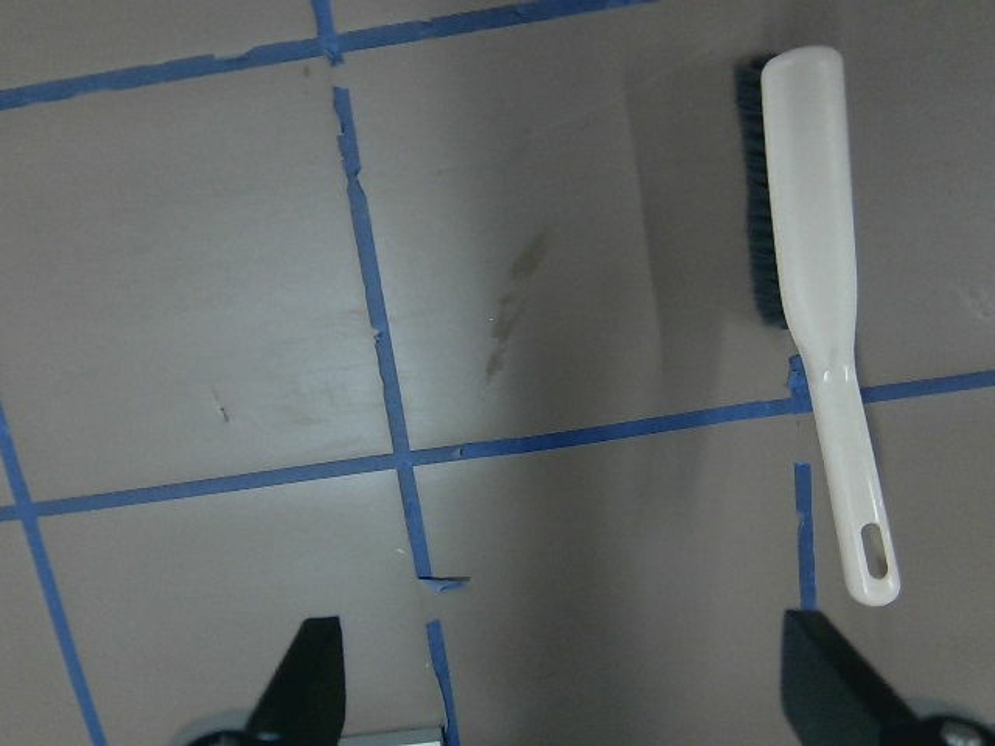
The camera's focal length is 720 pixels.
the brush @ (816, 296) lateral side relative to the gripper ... right
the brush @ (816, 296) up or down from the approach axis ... up
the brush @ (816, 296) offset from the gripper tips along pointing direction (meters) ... 0.207
